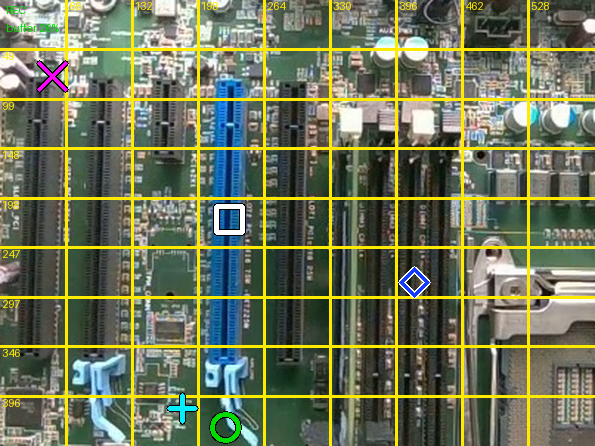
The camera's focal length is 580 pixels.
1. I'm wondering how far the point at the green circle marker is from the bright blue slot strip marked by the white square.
~6.9 cm.
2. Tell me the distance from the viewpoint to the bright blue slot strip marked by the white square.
~18.9 cm.
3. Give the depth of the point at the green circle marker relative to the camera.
~19.3 cm.
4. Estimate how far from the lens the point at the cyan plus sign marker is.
~19.4 cm.
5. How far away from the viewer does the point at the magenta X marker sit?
~19.9 cm.
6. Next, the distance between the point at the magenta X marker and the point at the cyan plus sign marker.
~12.0 cm.
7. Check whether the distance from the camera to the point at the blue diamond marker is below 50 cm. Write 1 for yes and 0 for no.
1
